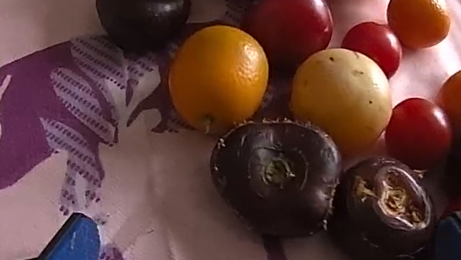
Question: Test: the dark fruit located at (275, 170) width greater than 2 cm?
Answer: Yes.

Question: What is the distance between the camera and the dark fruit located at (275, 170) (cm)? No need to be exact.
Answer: About 13 cm.

